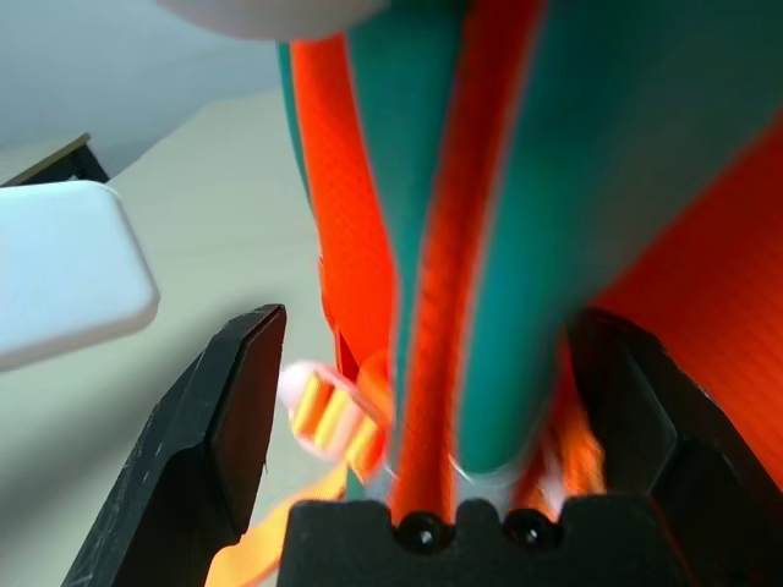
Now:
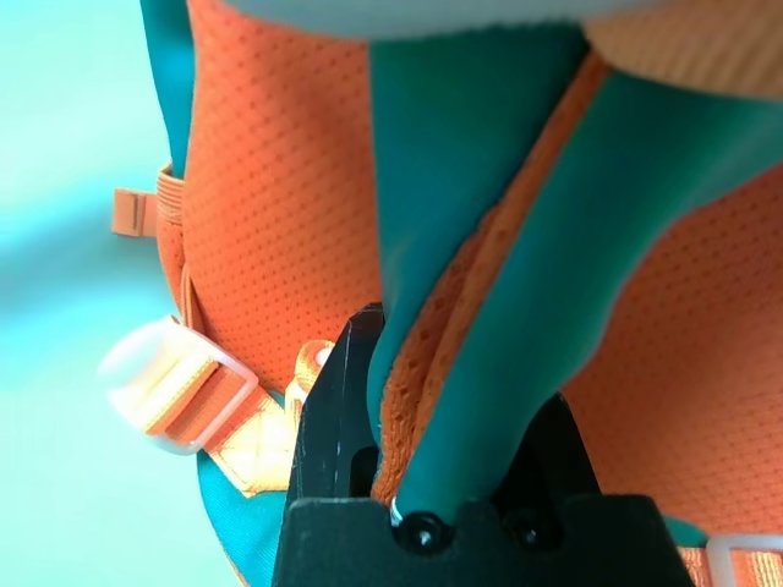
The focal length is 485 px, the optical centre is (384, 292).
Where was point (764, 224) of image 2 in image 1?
out of view
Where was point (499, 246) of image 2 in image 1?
moved
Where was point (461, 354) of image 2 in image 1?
moved
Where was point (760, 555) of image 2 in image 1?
out of view
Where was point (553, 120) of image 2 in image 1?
moved
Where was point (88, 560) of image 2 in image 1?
out of view
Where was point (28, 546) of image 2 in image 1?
out of view
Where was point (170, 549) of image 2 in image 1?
out of view
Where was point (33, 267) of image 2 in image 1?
out of view
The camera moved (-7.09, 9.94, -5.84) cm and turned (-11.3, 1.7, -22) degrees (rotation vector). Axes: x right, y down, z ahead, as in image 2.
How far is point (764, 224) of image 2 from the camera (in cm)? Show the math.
In image 1: out of view, so can't triangulate
Depth ≈ 8.1 cm
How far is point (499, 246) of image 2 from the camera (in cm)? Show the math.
In image 1: it moved, so can't triangulate
Depth ≈ 6.0 cm
